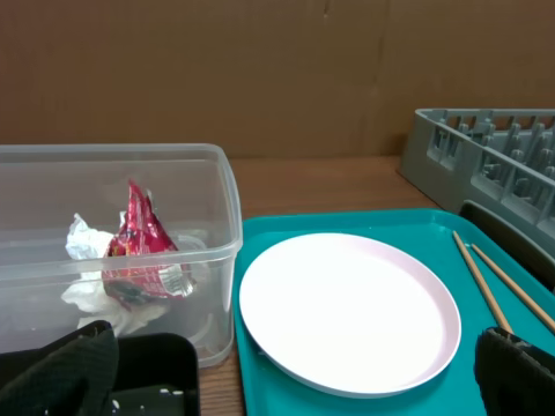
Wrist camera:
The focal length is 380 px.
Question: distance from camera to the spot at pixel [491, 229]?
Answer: The estimated depth of the spot at pixel [491, 229] from the camera is 43.8 centimetres.

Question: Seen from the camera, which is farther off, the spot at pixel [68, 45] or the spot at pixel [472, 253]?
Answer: Of the spot at pixel [68, 45] and the spot at pixel [472, 253], the camera is farther from the spot at pixel [68, 45].

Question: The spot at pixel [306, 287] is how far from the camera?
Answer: The picture puts the spot at pixel [306, 287] at a depth of 34.8 centimetres.

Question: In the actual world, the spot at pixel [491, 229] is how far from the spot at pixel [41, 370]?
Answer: Straight-line distance, the spot at pixel [491, 229] to the spot at pixel [41, 370]: 47.7 centimetres.

